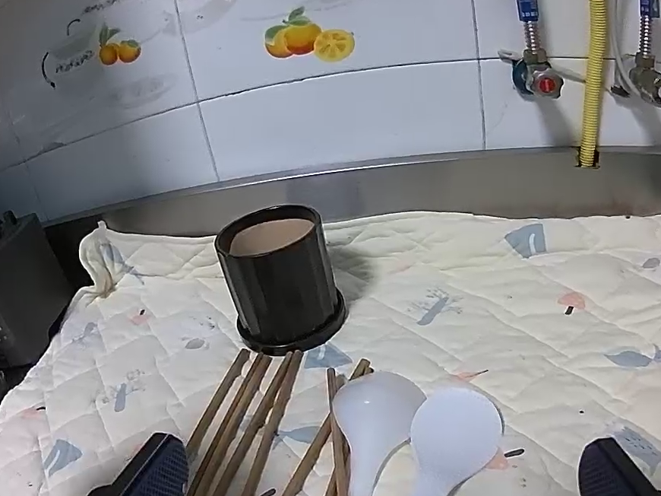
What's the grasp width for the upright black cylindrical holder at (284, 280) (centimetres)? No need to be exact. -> 10
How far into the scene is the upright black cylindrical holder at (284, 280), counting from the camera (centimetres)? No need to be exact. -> 40
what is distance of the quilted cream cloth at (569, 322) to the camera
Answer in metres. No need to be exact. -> 0.42
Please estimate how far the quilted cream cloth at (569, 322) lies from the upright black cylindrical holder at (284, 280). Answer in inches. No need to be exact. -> 10
